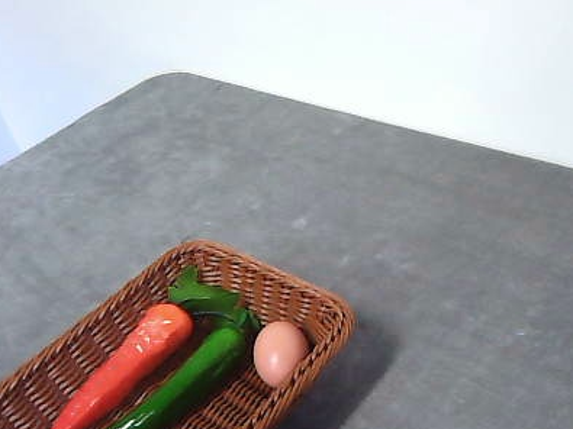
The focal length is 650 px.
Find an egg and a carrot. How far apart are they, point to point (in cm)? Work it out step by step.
Egg: at (280, 347), depth ≈ 48.4 cm
Carrot: at (164, 326), depth ≈ 51.7 cm
Difference across the image ≈ 9.5 cm
Depth difference = 51.7 − 48.4 = 3.3 cm
Total distance = √(difference across the image² + depth difference²) = √(9.5² + 3.3²) = 10.1 cm
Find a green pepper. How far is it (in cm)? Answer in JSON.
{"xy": [206, 368], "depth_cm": 49.3}
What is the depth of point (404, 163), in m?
0.724
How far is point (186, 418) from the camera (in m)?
0.494
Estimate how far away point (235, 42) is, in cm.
86.6
